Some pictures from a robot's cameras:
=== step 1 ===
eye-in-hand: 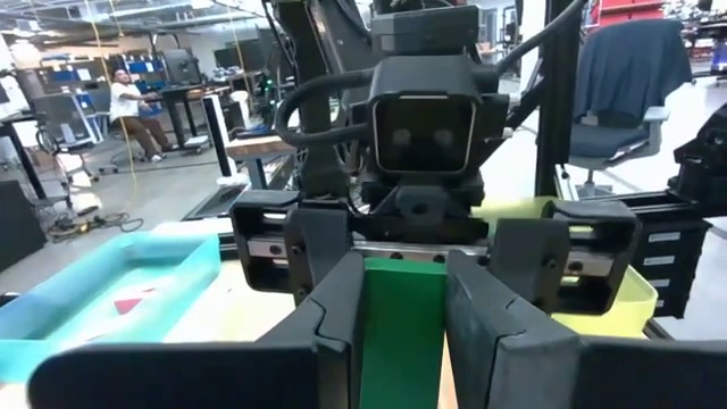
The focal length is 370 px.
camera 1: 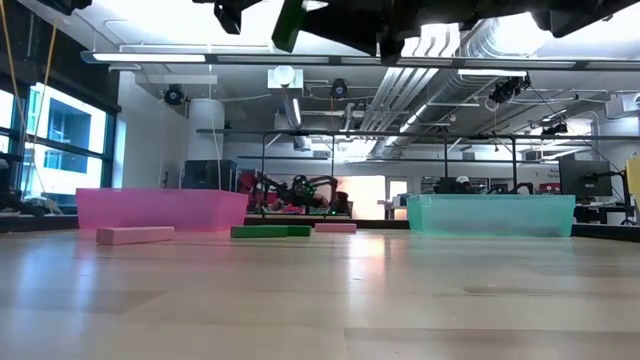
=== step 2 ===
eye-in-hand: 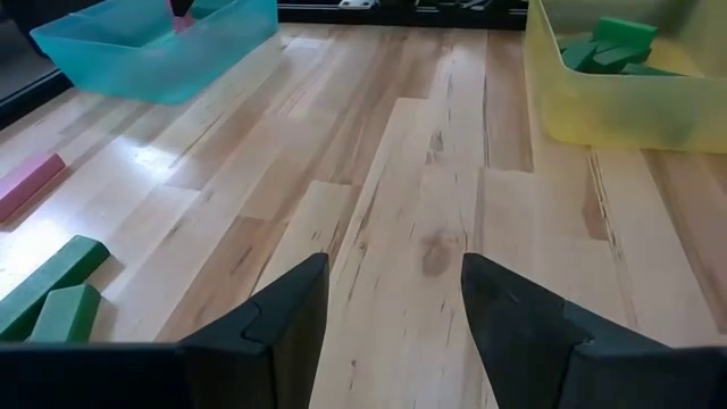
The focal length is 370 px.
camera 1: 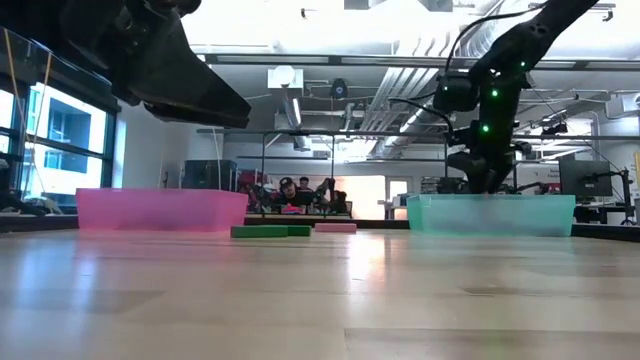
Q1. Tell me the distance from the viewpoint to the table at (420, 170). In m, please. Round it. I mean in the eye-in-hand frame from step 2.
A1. roughly 0.3 metres

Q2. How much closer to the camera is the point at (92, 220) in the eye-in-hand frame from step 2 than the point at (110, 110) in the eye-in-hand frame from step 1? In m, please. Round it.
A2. 4.3 metres

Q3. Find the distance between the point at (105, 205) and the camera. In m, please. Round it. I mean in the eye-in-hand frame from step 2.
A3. roughly 0.3 metres

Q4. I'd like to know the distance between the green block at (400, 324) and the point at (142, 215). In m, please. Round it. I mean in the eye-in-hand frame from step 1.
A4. roughly 3.9 metres

